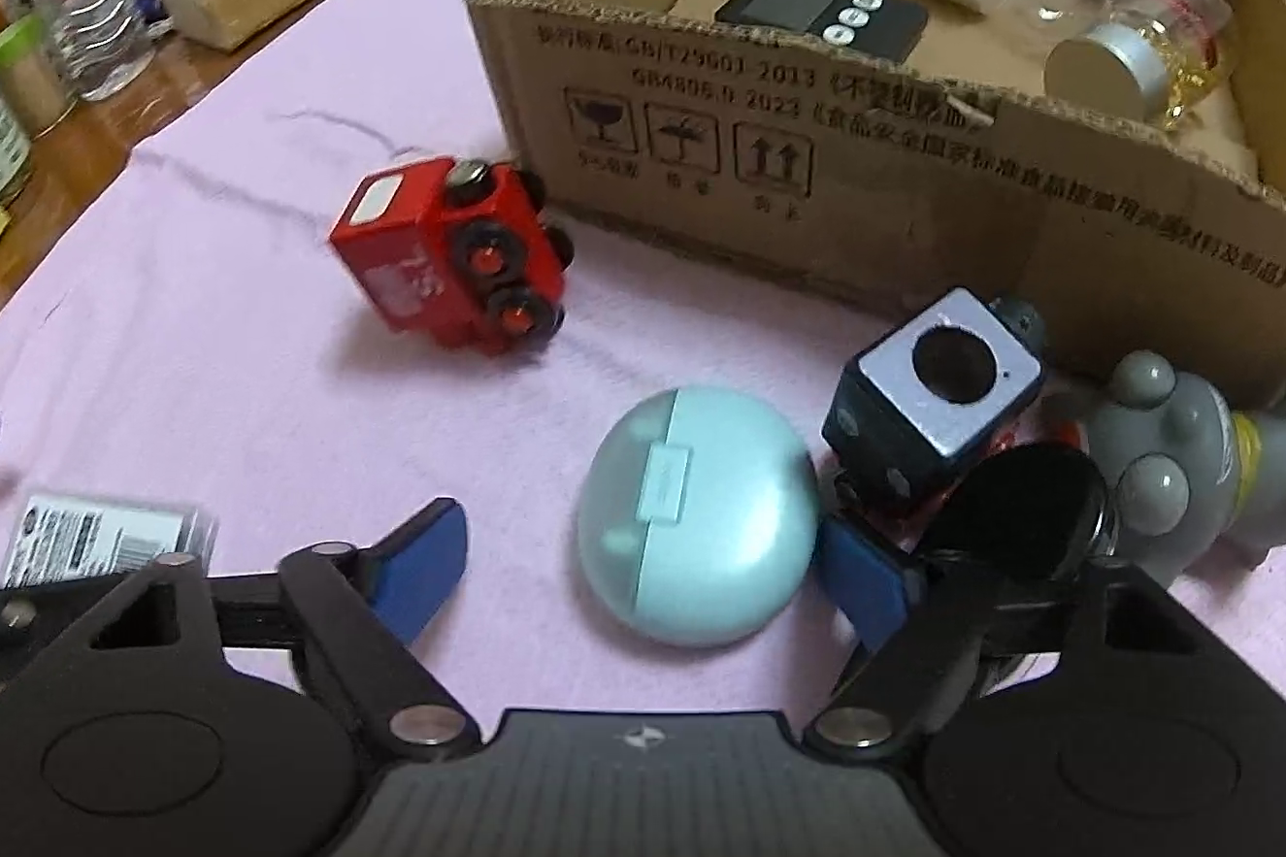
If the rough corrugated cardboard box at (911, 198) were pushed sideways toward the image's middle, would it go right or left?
Left
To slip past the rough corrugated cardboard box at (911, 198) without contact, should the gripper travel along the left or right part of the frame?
Left
